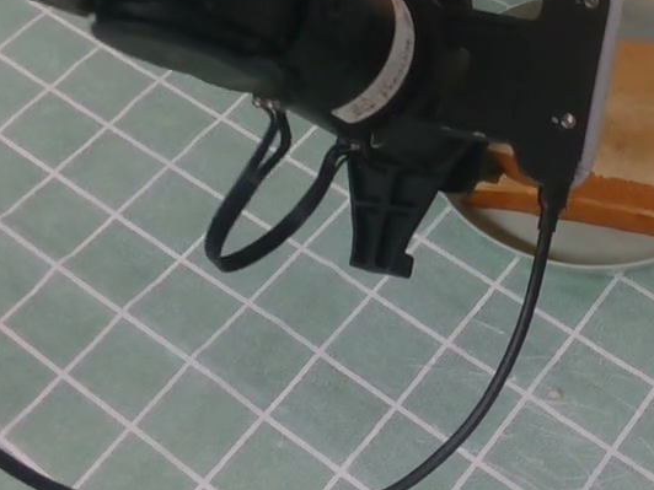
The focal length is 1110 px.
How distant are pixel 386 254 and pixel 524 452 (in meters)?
0.123

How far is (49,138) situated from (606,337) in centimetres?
33.5

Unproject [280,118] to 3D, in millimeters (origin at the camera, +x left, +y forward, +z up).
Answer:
(16, 392, 44)

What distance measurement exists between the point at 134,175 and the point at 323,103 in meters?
0.282

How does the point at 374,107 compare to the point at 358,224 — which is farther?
the point at 358,224

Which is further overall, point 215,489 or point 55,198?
point 55,198

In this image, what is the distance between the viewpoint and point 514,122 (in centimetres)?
40.2

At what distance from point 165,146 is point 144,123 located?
0.074 feet

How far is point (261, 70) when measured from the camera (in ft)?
1.126

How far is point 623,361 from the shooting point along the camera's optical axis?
1.721ft

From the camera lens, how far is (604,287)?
1.798 ft

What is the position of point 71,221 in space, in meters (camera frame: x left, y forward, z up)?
(0.134, 0.629, 0.013)

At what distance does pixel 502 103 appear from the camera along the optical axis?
1.322 ft

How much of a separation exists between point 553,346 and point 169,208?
224 millimetres

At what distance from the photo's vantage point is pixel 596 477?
498 mm

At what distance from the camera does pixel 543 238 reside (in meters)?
0.434

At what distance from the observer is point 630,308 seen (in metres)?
0.539

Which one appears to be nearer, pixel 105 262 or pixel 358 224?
pixel 358 224

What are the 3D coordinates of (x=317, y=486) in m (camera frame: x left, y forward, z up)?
(0.004, 0.523, -0.111)

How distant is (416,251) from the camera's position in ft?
1.903

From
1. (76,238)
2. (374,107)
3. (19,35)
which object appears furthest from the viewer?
(19,35)

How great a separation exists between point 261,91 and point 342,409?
22.2cm

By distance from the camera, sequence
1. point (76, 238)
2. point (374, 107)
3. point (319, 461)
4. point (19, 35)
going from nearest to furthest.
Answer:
point (374, 107)
point (319, 461)
point (76, 238)
point (19, 35)
